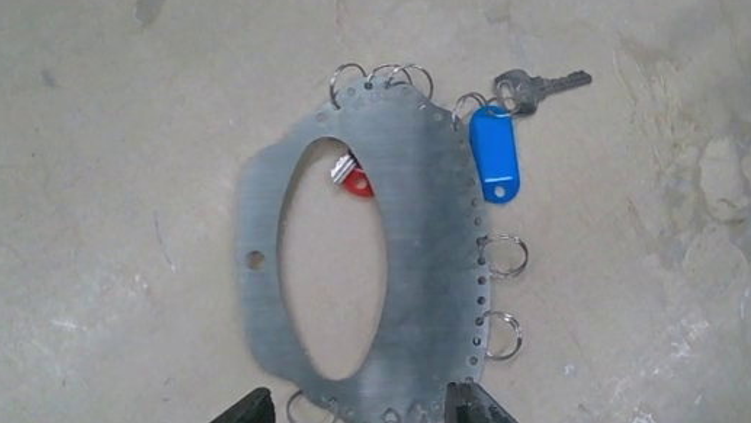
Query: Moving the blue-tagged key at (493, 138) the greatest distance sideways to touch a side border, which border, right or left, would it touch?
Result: Left.
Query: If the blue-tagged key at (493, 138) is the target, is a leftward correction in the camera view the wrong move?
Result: Yes.
